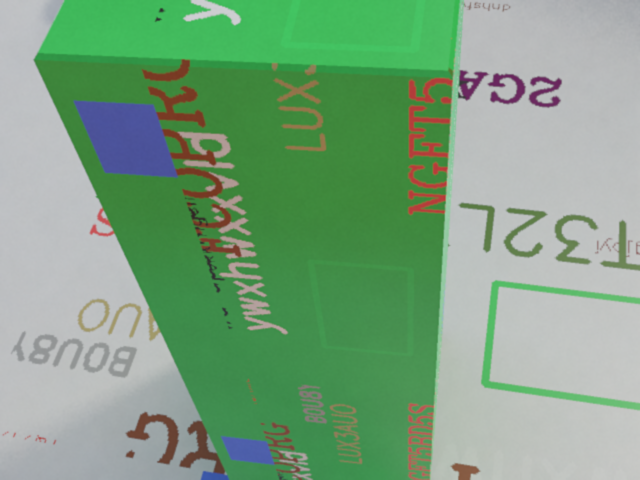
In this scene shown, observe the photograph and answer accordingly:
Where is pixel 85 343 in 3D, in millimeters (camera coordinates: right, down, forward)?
(-94, 41, 338)

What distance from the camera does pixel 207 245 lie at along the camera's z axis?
6.84 inches

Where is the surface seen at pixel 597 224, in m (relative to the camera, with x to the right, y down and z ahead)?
(0.116, -0.006, 0.351)

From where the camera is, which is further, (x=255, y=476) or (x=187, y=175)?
(x=255, y=476)

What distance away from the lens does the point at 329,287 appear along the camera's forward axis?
180 millimetres

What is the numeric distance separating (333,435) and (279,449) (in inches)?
0.93

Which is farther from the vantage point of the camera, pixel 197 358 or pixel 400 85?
pixel 197 358

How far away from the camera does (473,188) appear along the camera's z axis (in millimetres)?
368

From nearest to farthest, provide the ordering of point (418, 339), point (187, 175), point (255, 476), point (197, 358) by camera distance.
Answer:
point (187, 175) → point (418, 339) → point (197, 358) → point (255, 476)

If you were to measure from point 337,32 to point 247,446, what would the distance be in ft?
0.531

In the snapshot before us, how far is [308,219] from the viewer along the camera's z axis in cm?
16.1

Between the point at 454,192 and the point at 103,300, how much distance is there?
15.6 centimetres

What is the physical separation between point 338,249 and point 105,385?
188 mm

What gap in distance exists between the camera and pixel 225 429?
9.95 inches

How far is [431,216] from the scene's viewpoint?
15.5 cm

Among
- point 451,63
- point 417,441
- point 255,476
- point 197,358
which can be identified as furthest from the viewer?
point 255,476

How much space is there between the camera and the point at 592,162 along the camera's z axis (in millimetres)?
371

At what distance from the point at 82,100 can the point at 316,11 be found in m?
0.043

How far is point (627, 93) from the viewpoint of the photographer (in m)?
0.394

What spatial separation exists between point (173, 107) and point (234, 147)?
0.013m

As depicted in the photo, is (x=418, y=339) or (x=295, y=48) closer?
(x=295, y=48)

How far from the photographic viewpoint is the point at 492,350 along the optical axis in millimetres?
321

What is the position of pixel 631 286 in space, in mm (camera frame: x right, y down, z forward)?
(123, 18, 332)
